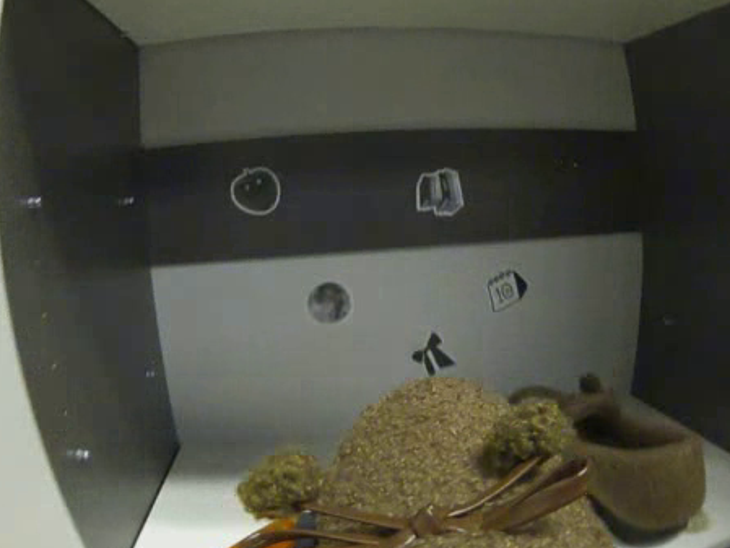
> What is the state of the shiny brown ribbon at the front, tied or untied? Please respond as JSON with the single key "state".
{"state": "tied"}
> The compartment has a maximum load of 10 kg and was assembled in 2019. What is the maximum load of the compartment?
10 kg
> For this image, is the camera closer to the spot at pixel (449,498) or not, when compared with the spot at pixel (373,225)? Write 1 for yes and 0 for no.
1
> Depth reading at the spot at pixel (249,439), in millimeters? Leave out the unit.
488
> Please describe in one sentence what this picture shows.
The picture shows the inside of a compartment with dark side walls and small black-and-white stickers on its back wall, with a rounded golden-brown textured item bearing a shiny brown bow in the foreground and a brown item with an opening to its right.
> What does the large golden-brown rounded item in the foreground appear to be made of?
Nubby, textured fabric
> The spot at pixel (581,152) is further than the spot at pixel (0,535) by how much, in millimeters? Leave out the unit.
335
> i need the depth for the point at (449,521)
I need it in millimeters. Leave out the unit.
107
